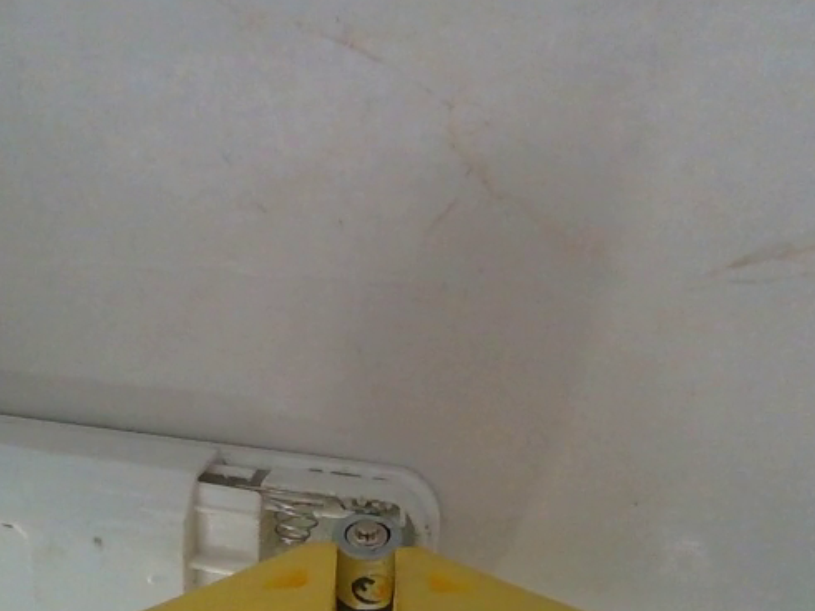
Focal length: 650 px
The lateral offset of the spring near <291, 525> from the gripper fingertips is 1.2 cm left.
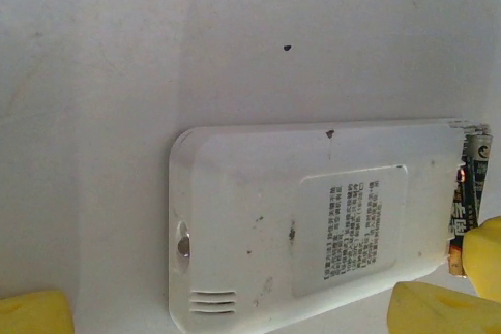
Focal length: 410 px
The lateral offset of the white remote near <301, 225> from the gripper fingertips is 1.9 cm right.
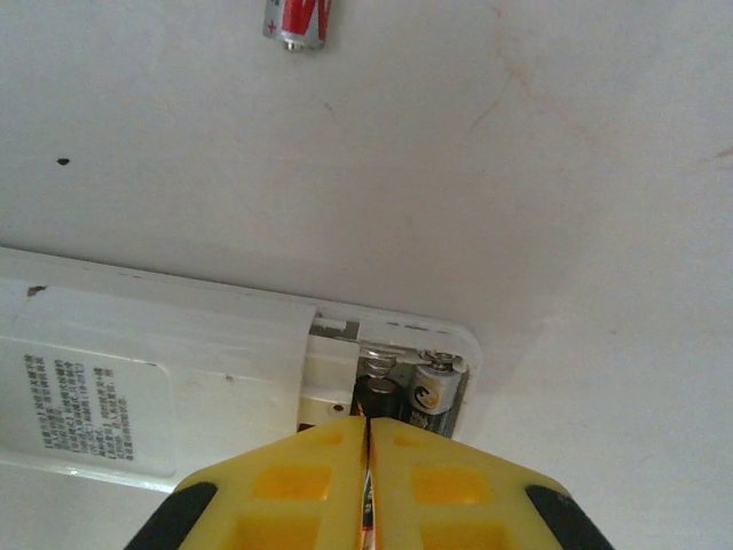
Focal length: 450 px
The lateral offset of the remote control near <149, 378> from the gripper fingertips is 4.4 cm left.
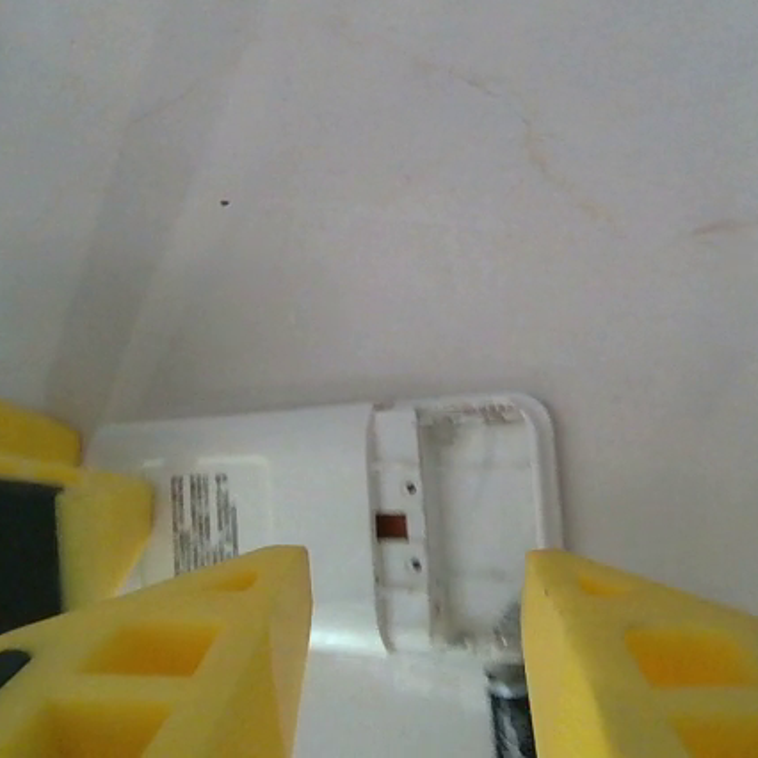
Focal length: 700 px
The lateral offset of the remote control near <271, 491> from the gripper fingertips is 3.3 cm left.
